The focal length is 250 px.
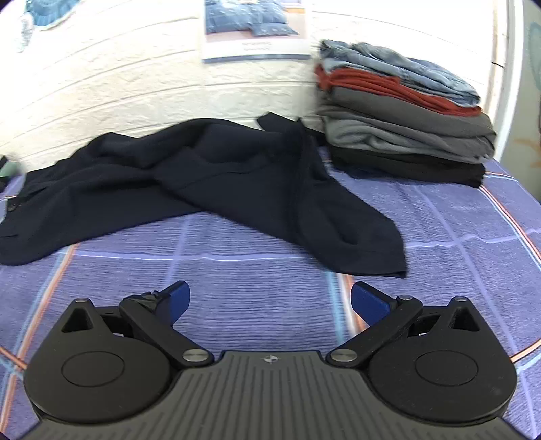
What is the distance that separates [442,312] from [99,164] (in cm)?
43.3

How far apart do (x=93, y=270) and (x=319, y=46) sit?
49.5cm

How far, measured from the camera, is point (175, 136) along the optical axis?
31.0cm

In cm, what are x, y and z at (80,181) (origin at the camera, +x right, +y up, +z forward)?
(-28.8, 6.0, 29.8)

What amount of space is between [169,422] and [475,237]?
326 mm

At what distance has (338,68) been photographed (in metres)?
0.272

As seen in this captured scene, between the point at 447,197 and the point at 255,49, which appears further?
the point at 255,49

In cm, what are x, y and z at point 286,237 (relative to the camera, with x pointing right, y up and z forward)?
(1.5, -1.6, 24.4)

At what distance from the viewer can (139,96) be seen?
0.422 meters

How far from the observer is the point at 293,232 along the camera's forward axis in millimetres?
242

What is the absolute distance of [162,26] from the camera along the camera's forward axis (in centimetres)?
33.8

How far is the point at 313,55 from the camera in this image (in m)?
0.394

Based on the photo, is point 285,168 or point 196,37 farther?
point 196,37

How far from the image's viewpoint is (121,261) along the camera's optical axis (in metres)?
0.225

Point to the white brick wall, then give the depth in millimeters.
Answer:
(118,88), 405 millimeters

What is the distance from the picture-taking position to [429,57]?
363 millimetres

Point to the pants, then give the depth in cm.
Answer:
(210, 182), 28.1 cm

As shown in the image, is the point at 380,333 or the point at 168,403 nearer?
the point at 168,403

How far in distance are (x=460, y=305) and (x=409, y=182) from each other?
0.914 ft
